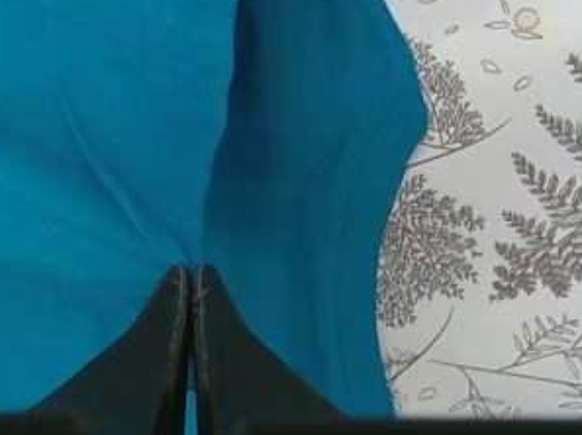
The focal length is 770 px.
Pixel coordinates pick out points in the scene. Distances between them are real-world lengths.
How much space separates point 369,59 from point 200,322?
178mm

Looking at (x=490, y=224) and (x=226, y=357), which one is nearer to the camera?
(x=226, y=357)

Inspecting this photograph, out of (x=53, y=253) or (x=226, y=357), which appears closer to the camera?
(x=226, y=357)

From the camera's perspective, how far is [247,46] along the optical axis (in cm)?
26.7

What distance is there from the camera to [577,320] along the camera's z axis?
28.8cm

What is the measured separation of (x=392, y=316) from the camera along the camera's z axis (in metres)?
0.296

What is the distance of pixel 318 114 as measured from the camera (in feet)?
0.896

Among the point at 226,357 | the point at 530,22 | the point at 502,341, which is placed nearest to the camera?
the point at 226,357

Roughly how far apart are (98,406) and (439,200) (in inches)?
8.61

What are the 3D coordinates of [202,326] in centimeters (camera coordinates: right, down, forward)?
(-1.3, 1.5, 11.0)

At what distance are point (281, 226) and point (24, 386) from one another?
0.423 feet

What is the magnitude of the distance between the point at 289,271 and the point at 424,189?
5.7 centimetres

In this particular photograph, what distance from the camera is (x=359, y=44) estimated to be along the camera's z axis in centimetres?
26.9

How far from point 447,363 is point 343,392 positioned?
0.040 m

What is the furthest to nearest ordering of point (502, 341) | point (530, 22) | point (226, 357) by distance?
point (502, 341)
point (530, 22)
point (226, 357)

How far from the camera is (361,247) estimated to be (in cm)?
28.6

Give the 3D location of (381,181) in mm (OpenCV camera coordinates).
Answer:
(31, -13, 282)

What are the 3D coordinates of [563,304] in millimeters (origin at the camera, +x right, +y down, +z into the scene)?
(96, 31, 288)

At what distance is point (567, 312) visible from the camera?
0.288 metres

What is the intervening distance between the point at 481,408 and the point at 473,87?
0.119m

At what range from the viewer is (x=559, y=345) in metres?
0.291

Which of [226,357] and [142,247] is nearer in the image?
[226,357]

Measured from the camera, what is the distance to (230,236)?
275 millimetres
